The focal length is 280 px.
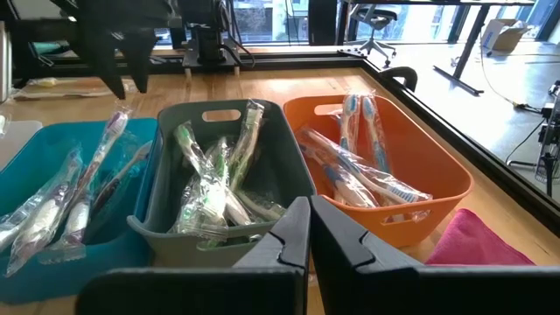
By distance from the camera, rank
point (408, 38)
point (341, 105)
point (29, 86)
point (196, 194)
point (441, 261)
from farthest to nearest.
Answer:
point (408, 38), point (29, 86), point (341, 105), point (441, 261), point (196, 194)

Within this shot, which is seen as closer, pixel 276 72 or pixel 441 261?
pixel 441 261

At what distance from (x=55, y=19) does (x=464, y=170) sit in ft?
1.36

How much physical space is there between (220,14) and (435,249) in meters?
0.57

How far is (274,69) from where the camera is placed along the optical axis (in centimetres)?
67.4

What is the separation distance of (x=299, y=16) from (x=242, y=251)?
3514 mm

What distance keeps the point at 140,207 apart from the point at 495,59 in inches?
186.03

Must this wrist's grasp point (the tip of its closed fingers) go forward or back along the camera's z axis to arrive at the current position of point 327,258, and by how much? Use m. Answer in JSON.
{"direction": "back", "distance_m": 0.032}

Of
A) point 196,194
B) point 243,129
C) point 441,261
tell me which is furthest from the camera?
point 243,129

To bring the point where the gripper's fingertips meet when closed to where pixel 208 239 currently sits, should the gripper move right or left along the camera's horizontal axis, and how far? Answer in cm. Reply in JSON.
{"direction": "left", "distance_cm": 6.2}

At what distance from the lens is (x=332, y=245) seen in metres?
0.07

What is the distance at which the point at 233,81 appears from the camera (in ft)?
1.98

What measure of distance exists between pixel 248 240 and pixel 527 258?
0.27 meters

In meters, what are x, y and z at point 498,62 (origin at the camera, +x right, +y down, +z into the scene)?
(2.764, -1.229, 3.609)

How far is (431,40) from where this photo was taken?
3776 millimetres

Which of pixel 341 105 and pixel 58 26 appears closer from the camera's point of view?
pixel 58 26

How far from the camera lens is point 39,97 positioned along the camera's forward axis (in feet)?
1.66

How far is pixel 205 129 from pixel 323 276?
0.998 feet

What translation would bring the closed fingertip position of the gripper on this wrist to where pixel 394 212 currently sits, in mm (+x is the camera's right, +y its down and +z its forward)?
(72, 23, 104)

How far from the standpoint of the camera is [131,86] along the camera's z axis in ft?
1.85

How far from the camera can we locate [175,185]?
1.070 feet

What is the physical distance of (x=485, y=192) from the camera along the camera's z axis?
0.35 meters

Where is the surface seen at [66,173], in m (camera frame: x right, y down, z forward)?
(-0.226, 0.017, 0.288)

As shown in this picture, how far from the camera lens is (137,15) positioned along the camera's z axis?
1.038 feet

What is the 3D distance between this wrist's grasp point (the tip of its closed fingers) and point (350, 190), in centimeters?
15.8

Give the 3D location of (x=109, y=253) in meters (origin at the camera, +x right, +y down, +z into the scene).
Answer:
(-0.134, 0.073, 0.212)

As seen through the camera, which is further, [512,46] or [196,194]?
[512,46]
